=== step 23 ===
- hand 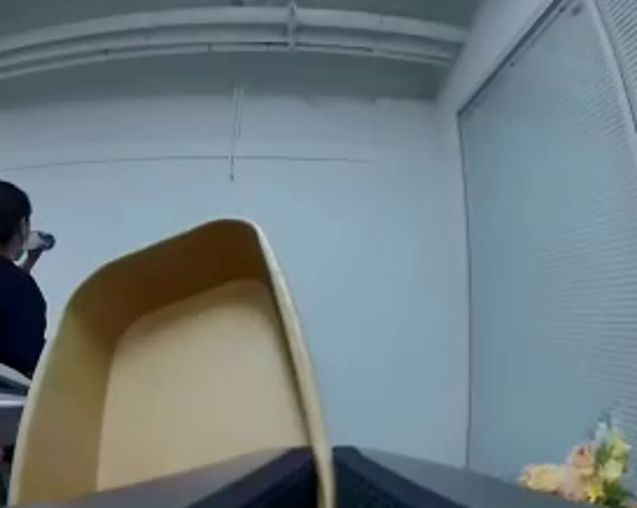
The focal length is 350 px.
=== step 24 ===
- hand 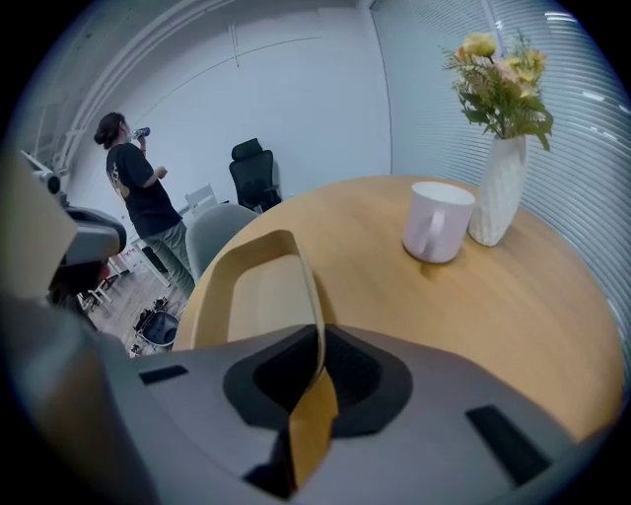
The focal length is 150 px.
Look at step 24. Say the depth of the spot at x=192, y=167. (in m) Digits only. 1.39
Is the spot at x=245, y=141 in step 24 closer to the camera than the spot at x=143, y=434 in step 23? nope
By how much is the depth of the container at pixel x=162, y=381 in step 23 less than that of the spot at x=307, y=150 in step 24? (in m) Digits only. 1.25
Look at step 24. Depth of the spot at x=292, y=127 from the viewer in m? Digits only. 1.26
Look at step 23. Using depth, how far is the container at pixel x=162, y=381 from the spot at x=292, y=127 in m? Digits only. 2.26
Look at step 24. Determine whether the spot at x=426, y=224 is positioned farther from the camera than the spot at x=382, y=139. nope
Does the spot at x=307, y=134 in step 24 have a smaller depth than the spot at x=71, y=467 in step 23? nope
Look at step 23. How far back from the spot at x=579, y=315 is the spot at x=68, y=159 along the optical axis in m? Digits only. 1.05
